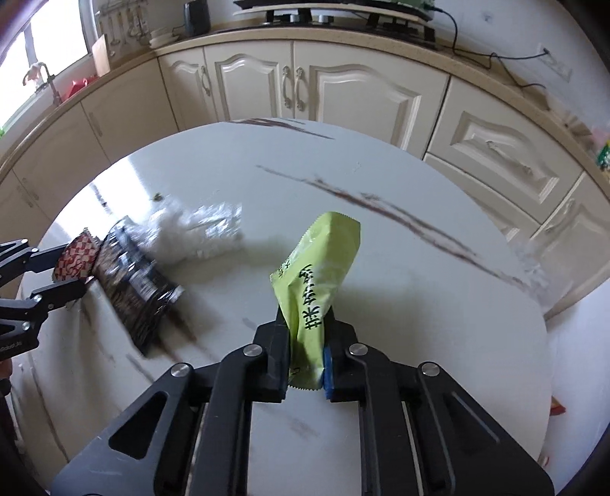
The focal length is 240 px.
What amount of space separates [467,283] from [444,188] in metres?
0.096

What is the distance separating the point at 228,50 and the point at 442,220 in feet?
2.643

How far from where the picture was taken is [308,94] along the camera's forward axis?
1.834ft

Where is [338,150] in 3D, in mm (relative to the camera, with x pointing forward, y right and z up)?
(209, 35, 91)

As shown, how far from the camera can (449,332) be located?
117 mm

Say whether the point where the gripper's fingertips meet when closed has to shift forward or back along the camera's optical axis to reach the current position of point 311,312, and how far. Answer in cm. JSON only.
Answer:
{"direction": "back", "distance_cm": 3.8}

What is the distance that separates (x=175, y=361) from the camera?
110 millimetres

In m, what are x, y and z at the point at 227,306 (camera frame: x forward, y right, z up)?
(0.130, -0.043, -0.035)

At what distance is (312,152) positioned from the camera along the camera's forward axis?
0.682ft

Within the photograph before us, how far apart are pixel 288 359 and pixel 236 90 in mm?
862

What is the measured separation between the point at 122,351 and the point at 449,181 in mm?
302

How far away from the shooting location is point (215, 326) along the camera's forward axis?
4.83 inches

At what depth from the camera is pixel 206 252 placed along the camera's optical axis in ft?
0.466

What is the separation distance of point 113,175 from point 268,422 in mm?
294

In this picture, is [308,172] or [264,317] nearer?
[264,317]

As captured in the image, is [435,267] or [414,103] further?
[414,103]

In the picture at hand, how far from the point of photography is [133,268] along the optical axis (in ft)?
0.403

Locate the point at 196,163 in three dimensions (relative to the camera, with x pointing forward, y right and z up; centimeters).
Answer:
(20.5, -10.3, 8.1)

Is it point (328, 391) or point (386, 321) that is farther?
point (386, 321)

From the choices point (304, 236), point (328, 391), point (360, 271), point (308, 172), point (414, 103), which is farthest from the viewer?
point (414, 103)

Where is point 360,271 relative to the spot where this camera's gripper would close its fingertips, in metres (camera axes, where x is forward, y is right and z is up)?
(0.012, 0.035, 0.021)

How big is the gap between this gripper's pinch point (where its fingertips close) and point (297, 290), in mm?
36

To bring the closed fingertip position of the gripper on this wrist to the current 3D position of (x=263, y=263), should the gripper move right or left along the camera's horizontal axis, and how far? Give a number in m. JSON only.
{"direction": "left", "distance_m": 0.025}

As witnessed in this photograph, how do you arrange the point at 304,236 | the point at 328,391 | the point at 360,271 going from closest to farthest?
1. the point at 328,391
2. the point at 304,236
3. the point at 360,271

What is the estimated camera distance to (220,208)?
144 mm

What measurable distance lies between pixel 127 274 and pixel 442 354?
200 millimetres

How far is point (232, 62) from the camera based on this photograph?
57.9cm
